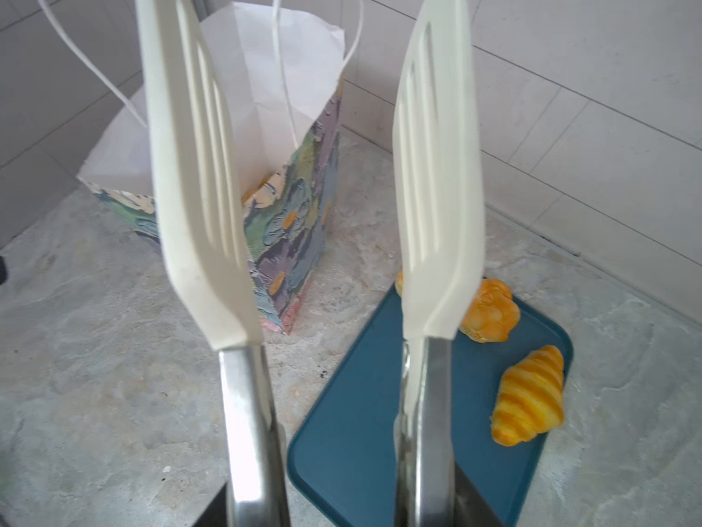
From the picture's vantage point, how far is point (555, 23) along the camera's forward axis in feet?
1.202

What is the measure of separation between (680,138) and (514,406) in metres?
0.356

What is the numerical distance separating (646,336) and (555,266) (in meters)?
0.159

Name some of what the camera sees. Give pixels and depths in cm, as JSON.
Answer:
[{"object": "round roll", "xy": [489, 311], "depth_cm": 41.1}, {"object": "striped croissant", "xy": [528, 401], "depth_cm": 37.7}]

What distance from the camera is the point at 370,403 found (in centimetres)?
39.1

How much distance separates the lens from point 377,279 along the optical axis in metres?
0.477

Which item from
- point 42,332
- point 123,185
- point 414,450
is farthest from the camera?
point 42,332

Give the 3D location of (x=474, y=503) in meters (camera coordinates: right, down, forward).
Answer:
(0.027, 0.049, 0.062)

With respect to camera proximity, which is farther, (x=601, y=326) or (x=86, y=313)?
(x=601, y=326)

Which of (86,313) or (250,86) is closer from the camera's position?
(250,86)

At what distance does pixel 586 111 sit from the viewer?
406 millimetres

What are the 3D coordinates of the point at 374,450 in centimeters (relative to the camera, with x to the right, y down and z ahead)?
(2.9, 22.6, 36.7)

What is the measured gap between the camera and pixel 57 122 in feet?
1.650

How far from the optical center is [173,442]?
0.356 metres

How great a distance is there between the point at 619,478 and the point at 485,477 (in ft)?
0.593

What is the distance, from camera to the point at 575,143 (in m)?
0.435

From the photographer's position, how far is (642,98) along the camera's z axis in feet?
1.211

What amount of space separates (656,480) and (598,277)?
275mm
